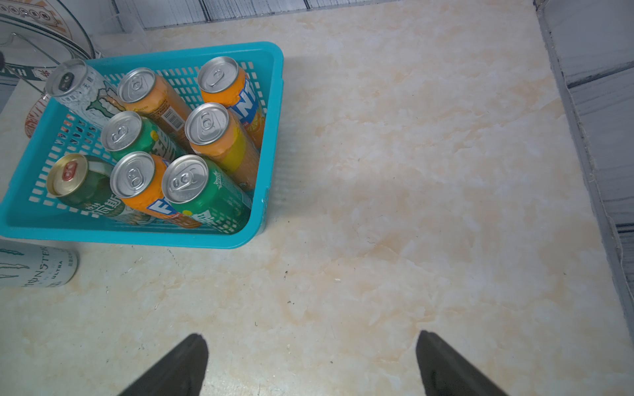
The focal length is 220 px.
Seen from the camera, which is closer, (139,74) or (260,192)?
(260,192)

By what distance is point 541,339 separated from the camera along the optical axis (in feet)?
0.805

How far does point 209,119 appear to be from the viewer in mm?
256

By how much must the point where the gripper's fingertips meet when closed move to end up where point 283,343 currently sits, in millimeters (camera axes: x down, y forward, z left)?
(108, 189, 38)

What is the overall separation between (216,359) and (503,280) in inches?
14.66

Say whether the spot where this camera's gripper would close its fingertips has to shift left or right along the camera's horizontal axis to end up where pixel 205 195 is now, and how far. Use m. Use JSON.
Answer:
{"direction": "left", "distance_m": 0.114}

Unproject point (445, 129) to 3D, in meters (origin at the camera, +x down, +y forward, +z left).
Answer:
(-0.112, 0.332, -0.200)

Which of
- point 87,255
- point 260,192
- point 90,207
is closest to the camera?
point 260,192

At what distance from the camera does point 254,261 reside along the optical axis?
319 mm

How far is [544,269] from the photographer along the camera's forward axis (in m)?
0.263

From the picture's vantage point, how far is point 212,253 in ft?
1.089

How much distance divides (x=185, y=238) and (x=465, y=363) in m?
0.243

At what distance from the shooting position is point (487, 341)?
9.92 inches

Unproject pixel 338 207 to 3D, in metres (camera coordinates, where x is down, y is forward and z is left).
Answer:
(-0.002, 0.322, -0.038)

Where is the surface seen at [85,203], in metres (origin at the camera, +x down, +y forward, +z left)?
(-0.008, 0.272, 0.279)

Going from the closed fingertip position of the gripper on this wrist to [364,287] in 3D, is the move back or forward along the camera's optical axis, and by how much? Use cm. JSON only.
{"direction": "forward", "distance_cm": 19.2}

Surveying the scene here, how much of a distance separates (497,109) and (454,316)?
286mm

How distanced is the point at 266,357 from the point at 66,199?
0.300 m

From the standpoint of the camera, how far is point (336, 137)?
356 millimetres

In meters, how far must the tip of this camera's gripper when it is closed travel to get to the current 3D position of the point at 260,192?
0.161

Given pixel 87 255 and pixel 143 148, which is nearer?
pixel 143 148

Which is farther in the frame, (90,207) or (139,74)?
(139,74)

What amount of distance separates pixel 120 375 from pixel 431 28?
0.702 m

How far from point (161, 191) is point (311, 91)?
0.920 ft

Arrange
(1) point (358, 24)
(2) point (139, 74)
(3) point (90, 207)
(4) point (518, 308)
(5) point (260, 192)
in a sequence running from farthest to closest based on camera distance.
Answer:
1. (1) point (358, 24)
2. (2) point (139, 74)
3. (3) point (90, 207)
4. (4) point (518, 308)
5. (5) point (260, 192)

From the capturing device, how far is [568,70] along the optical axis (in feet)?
1.085

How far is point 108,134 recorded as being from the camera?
276 mm
